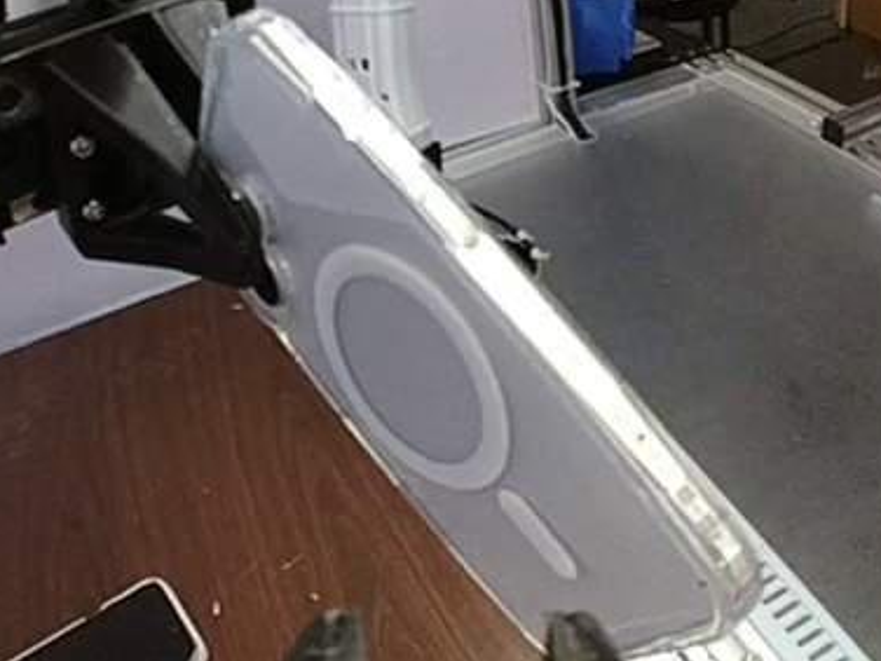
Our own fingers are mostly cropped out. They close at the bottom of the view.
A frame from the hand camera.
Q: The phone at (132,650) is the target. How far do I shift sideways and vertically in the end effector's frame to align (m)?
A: Left: 0.194 m, down: 0.307 m.
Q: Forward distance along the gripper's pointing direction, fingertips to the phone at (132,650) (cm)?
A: Approximately 20.4 cm.
